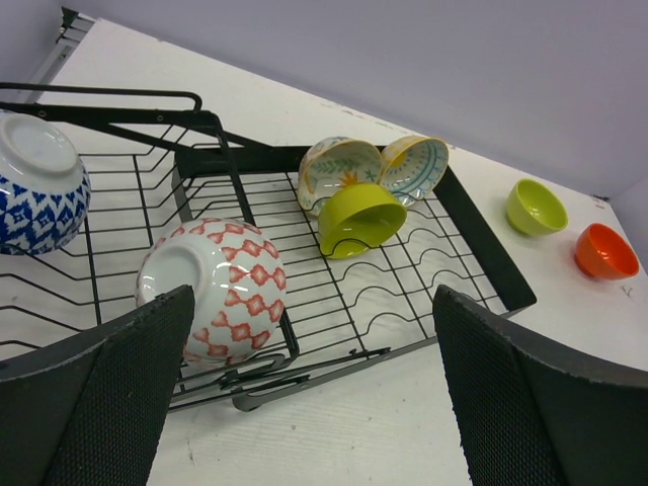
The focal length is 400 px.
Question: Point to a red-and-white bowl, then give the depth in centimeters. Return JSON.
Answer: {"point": [218, 282], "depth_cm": 24.9}

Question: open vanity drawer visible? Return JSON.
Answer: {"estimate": false}

